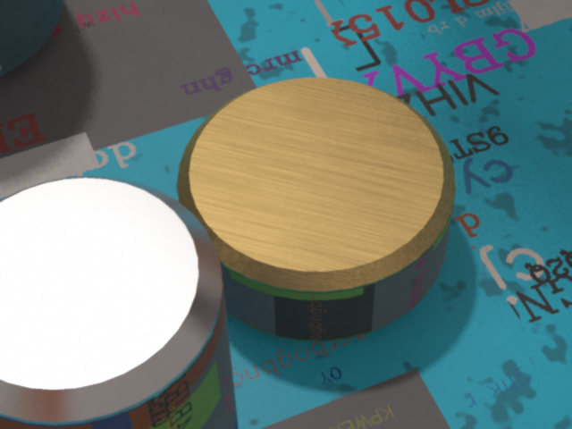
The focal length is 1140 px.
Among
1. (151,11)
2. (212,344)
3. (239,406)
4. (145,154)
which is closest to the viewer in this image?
(212,344)

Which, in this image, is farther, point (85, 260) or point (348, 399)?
point (348, 399)

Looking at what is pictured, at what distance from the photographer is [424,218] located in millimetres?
332

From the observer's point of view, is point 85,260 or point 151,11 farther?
point 151,11

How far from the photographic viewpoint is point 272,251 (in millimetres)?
326

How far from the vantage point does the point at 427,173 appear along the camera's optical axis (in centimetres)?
34.3

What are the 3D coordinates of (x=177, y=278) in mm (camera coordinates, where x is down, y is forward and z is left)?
(11, 200, 19)

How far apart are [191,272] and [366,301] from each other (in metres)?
0.137

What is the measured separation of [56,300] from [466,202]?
0.688ft

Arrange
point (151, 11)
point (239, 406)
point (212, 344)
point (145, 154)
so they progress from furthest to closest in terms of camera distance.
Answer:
1. point (151, 11)
2. point (145, 154)
3. point (239, 406)
4. point (212, 344)

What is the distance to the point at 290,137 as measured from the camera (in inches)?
13.89

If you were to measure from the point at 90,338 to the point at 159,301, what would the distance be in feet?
0.044

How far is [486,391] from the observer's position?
0.336 m

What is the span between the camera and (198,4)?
17.46 inches

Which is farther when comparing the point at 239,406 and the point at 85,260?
the point at 239,406

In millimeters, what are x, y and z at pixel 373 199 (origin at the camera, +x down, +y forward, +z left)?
(-4, 337, -26)

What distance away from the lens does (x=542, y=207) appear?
37.9 cm

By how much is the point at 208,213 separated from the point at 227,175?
0.015 meters

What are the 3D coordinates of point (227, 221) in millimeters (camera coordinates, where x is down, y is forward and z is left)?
(2, 333, 17)

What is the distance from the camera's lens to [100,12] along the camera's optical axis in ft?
1.449

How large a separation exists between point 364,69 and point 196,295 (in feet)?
0.776

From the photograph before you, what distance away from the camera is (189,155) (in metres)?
0.350

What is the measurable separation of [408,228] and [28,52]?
168mm
